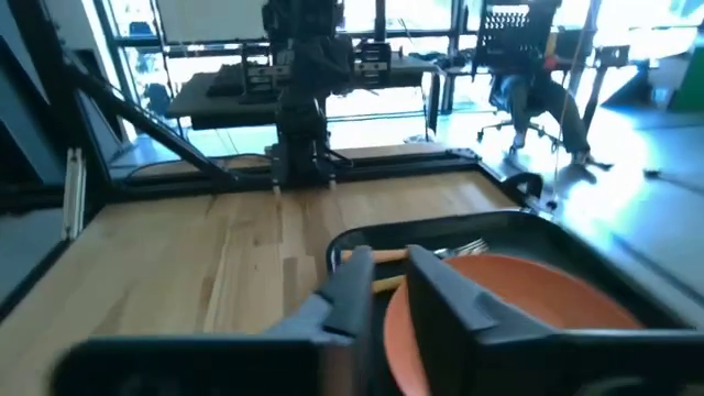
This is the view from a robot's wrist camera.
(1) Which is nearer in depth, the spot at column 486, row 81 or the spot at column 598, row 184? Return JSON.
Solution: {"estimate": "spot at column 598, row 184"}
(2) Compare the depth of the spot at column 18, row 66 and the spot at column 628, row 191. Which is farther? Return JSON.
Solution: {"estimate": "spot at column 628, row 191"}
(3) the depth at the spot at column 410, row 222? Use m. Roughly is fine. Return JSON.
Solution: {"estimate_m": 0.5}
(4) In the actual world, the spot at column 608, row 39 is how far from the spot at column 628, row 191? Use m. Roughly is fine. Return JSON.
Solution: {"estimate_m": 1.0}
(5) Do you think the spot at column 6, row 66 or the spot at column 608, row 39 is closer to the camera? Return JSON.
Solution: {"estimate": "spot at column 6, row 66"}
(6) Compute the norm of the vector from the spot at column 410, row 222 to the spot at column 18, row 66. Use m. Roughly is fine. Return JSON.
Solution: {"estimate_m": 2.6}
